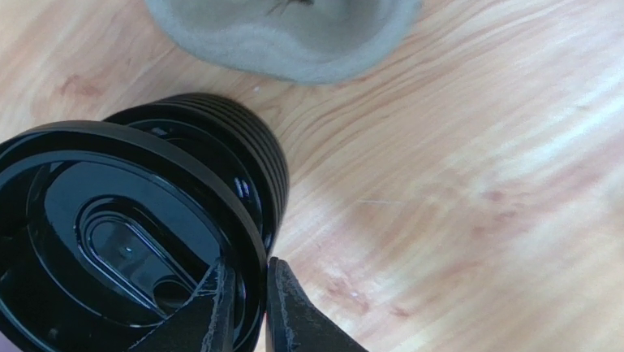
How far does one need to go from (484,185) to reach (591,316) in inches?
3.44

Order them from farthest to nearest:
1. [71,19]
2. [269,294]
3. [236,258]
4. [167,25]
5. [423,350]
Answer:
[423,350], [71,19], [167,25], [236,258], [269,294]

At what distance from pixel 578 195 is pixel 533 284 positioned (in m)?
0.049

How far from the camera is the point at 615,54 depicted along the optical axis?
0.247m

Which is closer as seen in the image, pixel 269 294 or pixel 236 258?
pixel 269 294

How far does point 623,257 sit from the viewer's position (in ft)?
0.876

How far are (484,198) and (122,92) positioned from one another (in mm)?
193

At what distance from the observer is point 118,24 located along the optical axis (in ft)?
0.876

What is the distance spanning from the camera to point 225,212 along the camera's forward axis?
0.145 meters

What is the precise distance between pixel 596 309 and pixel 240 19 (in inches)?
8.75

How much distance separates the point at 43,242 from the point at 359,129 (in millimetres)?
155

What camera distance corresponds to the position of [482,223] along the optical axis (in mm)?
271

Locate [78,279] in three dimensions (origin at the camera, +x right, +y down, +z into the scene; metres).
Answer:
(-0.084, 0.037, 0.179)

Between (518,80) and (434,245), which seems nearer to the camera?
(518,80)

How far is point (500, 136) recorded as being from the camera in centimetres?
26.0

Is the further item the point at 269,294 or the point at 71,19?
the point at 71,19

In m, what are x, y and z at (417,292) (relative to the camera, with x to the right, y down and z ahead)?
(0.055, 0.062, 0.283)

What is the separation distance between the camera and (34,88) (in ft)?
0.920

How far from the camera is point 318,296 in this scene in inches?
11.44

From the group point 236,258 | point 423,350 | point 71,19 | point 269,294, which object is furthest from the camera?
point 423,350

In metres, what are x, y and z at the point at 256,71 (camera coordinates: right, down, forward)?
(-0.022, -0.039, 0.202)

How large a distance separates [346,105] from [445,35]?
0.054 m

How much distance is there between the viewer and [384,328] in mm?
290
